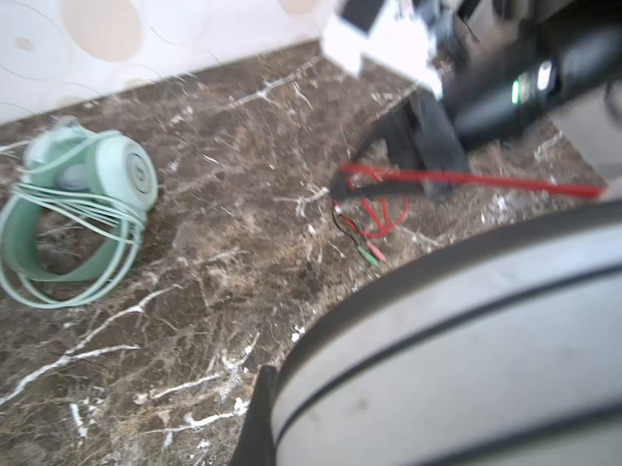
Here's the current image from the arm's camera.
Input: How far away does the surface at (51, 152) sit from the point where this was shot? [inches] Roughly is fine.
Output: I'd say 11 in.
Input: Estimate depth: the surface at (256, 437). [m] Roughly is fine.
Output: 0.06 m.
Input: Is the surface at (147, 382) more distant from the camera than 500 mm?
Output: No
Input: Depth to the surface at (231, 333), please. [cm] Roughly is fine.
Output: That's 34 cm.
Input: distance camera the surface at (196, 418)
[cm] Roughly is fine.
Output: I'd say 30 cm.
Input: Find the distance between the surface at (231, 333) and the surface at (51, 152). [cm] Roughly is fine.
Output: approx 30 cm
